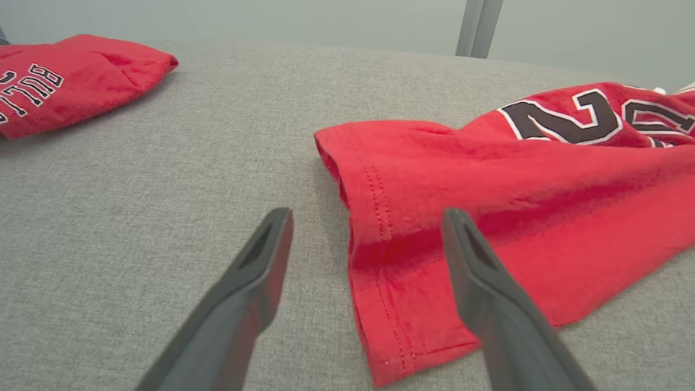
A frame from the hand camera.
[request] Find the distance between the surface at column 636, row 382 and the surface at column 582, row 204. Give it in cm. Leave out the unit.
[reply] 9.2
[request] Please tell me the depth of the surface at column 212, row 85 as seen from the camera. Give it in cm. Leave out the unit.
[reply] 34.0
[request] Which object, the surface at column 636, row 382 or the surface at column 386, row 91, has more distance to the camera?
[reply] surface at column 386, row 91
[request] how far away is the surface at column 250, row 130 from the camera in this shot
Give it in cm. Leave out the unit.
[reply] 28.2
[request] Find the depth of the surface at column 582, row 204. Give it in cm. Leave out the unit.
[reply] 20.5
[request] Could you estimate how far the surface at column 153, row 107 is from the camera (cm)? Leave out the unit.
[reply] 30.7
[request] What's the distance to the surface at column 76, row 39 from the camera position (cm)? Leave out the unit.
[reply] 33.1
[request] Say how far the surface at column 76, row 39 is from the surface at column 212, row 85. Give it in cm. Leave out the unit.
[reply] 12.8
